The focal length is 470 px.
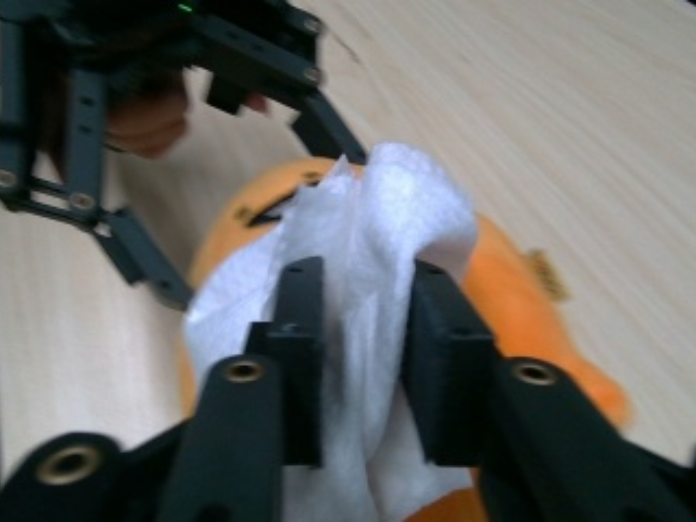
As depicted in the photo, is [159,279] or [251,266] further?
[159,279]

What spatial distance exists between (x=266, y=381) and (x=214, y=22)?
14.8cm

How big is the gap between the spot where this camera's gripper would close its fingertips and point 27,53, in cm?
12.9

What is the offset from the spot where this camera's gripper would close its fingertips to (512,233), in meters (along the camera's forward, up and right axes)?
(0.159, 0.022, 0.091)

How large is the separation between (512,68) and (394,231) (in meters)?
0.333

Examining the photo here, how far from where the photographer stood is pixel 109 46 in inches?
5.85

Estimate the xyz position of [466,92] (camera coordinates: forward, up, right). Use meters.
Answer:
(0.348, 0.122, 0.085)

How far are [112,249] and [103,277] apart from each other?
9.8 cm

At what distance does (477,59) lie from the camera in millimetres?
375

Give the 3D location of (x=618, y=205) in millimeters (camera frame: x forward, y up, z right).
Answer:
(293, 33, 161)

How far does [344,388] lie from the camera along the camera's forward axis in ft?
0.271

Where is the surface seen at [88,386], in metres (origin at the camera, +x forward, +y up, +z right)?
(0.196, -0.054, -0.113)

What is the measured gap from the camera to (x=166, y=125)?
200 mm

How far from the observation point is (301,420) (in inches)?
2.80

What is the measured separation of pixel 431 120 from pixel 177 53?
200mm

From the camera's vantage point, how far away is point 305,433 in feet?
0.236

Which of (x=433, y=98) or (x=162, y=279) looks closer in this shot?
(x=162, y=279)

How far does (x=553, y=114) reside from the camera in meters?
0.342

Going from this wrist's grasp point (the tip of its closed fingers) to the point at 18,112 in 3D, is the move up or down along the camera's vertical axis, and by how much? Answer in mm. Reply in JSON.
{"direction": "up", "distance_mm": 52}

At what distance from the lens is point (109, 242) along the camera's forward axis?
0.144 metres

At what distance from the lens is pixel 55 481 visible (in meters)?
0.050

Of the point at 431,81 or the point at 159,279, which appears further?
the point at 431,81

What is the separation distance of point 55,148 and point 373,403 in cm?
14.8

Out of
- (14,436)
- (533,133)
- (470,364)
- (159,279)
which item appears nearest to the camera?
(470,364)

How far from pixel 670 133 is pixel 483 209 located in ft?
0.542

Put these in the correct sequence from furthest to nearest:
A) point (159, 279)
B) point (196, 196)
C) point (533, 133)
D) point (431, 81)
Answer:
point (431, 81) > point (533, 133) > point (196, 196) > point (159, 279)

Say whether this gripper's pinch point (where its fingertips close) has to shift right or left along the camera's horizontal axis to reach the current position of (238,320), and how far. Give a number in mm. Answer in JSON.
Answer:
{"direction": "left", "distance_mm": 24}
